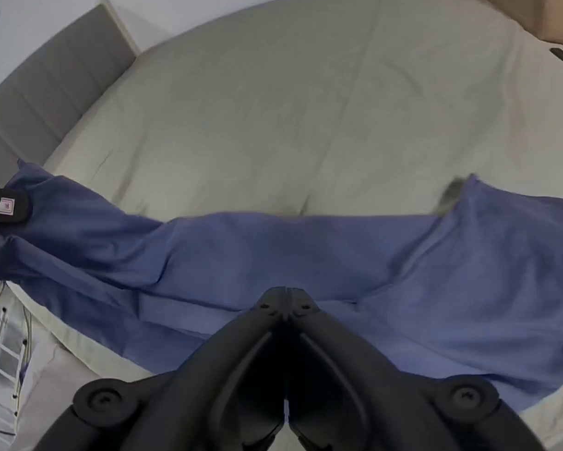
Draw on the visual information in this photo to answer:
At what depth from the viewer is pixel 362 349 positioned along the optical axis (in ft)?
0.232

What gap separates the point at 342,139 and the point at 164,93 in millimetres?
480

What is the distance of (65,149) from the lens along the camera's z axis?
64.4 centimetres

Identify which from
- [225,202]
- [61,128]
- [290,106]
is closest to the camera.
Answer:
[225,202]

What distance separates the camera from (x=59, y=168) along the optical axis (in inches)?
22.57

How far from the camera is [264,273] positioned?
0.723ft

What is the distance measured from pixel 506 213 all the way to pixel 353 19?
21.22 inches

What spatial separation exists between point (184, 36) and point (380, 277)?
1.137m

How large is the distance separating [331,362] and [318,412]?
0.094 ft

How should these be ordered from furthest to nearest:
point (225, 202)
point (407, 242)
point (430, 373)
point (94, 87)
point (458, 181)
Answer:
point (94, 87)
point (225, 202)
point (458, 181)
point (407, 242)
point (430, 373)

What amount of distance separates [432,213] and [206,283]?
0.212 meters

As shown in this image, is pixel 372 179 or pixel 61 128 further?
pixel 61 128

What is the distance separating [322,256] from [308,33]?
20.04 inches

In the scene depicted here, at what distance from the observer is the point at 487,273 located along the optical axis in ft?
0.465

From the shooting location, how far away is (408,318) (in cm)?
15.3

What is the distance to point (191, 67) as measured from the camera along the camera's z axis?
1.866 ft

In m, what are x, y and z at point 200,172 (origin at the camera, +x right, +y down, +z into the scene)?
(-0.107, -0.068, 0.332)

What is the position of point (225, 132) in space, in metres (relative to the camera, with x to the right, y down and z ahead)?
(-0.082, -0.134, 0.359)

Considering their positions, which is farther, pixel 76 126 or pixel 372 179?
pixel 76 126

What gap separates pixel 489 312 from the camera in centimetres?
13.2

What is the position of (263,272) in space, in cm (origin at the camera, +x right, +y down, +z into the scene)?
(-1.5, 4.0, 22.1)

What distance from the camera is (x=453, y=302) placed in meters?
0.144

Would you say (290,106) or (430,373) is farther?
(290,106)
